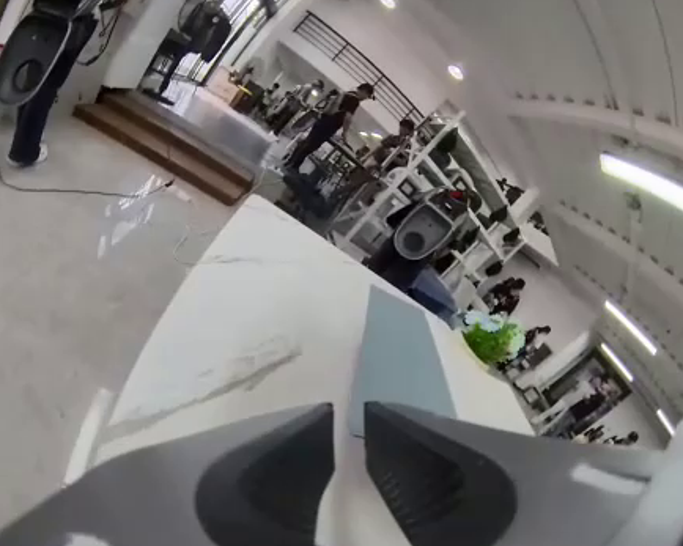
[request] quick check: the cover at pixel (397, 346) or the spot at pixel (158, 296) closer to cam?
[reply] the cover at pixel (397, 346)
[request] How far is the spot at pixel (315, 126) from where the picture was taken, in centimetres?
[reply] around 285.3 centimetres
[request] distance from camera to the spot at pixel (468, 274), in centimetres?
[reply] around 332.1 centimetres
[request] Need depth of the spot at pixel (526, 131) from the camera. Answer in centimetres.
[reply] around 239.1 centimetres
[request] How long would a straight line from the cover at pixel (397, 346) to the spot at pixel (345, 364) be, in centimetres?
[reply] around 7.9 centimetres
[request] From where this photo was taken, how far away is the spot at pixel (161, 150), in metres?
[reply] around 1.672 metres
